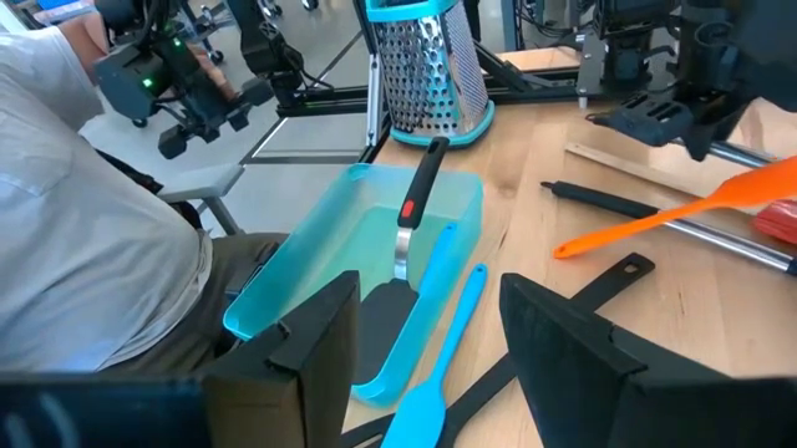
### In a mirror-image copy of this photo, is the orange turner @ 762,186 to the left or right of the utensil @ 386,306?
left

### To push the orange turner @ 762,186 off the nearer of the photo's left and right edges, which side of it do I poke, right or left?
left

